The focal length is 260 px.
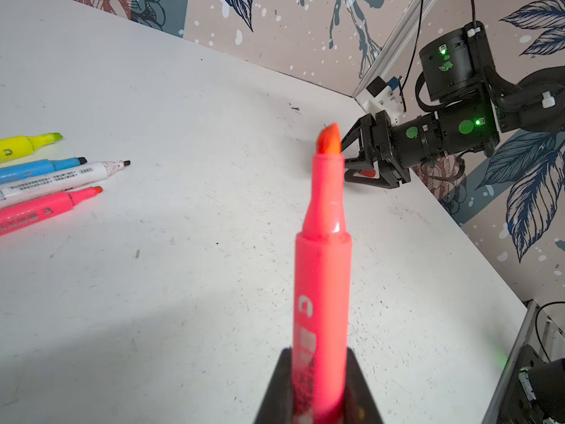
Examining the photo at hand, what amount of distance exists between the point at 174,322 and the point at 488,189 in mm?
729

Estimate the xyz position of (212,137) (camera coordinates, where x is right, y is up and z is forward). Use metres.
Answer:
(-0.094, 0.097, 0.379)

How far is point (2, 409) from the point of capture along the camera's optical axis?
0.160 m

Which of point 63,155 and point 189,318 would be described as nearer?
point 189,318

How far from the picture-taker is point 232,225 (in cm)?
30.1

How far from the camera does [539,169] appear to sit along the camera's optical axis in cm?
52.0

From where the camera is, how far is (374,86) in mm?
376

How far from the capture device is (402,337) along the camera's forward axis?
31.0 centimetres

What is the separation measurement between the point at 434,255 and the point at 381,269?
6.69 inches

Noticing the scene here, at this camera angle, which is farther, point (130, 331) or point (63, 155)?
point (63, 155)

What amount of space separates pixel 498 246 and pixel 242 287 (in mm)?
672

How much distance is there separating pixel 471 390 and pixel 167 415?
1.138 feet

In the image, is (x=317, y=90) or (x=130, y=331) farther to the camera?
(x=317, y=90)

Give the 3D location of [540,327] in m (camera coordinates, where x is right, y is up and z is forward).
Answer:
(0.538, -0.225, 0.486)

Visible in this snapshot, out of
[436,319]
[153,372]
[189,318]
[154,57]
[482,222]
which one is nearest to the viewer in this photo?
[153,372]

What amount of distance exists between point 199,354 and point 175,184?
165 millimetres

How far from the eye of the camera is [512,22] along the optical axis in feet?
1.750

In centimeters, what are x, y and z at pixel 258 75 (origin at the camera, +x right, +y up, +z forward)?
(-4.9, 27.9, 58.4)

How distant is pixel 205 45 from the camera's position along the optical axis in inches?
22.99

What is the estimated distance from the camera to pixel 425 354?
0.309 metres

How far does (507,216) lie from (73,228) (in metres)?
0.791

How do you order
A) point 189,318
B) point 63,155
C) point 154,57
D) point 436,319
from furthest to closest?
point 154,57, point 436,319, point 63,155, point 189,318

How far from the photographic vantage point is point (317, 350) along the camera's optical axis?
0.212 ft
